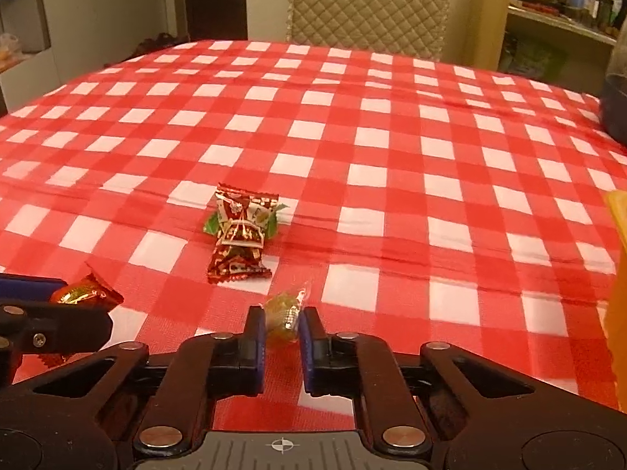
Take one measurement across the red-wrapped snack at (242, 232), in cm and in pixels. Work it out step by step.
True size ≈ 4.9 cm
Edge pixels: (238, 279), (247, 190)
Size in the image = √((247 - 238)² + (279 - 190)²) = 89 px
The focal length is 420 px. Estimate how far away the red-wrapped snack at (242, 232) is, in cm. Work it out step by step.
Distance from the camera = focal length · true size / size in the image = 420 · 4.9 / 89 = 23.1 cm
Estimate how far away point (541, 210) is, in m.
0.26
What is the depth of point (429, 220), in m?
0.25
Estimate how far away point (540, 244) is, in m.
0.23
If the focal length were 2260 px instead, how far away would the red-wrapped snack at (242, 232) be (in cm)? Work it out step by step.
Distance from the camera = focal length · true size / size in the image = 2260 · 4.9 / 89 = 124.4 cm
